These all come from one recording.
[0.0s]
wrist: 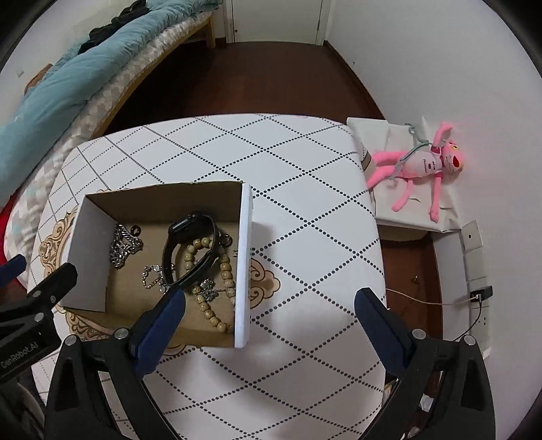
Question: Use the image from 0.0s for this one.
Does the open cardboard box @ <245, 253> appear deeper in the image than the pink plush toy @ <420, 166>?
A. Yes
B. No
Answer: B.

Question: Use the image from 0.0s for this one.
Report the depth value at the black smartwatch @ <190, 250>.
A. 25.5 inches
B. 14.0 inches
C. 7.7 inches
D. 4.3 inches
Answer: C.

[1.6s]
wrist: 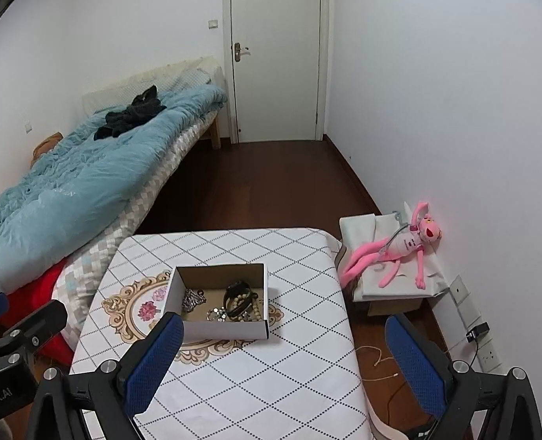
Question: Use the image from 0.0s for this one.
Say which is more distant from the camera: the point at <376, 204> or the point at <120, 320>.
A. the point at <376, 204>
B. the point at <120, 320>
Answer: A.

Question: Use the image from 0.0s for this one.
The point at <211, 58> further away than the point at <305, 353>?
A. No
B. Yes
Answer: B.

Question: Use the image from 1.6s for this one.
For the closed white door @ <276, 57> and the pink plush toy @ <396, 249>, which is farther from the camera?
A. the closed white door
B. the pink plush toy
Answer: A.

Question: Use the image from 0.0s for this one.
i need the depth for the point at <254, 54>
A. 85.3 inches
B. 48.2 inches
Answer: B.

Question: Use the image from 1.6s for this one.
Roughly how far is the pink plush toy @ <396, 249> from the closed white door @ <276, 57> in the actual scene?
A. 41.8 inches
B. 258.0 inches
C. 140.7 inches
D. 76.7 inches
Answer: D.

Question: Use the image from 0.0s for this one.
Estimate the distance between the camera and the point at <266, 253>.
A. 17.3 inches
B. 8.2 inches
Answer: B.

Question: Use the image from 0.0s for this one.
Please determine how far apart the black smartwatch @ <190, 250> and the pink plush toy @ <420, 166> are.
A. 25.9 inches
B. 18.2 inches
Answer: A.

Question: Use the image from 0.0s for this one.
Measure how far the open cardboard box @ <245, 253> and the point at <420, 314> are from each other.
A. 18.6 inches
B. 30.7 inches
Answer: B.

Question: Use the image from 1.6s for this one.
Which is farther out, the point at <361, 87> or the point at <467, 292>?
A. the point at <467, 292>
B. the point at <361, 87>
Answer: B.

